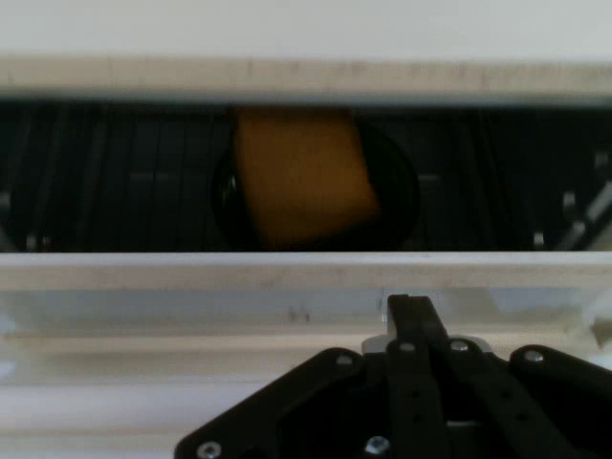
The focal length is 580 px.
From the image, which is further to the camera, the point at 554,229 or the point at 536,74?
the point at 554,229

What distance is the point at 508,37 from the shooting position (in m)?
0.226

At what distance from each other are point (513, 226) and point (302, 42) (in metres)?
0.293

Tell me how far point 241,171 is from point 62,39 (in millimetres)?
232

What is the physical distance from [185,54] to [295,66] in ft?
0.135

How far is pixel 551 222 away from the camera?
1.368 feet

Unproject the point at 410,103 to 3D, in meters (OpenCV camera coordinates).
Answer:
(0.042, -0.051, 0.234)

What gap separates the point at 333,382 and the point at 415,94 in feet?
0.466

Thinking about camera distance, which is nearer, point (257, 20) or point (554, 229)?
point (257, 20)

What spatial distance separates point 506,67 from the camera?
0.223 meters

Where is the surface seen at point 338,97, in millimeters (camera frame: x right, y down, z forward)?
(13, -52, 230)

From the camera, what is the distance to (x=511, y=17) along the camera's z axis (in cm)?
23.3

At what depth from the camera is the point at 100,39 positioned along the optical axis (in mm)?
215

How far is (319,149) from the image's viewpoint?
0.446 metres

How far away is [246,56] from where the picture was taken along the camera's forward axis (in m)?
0.215

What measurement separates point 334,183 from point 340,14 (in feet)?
0.698

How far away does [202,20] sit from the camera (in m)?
0.224

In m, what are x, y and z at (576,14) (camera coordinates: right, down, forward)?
(0.109, -0.087, 0.236)

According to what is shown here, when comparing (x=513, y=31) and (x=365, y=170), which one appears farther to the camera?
(x=365, y=170)

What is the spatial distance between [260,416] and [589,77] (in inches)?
7.53

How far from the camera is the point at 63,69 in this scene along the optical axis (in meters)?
0.215
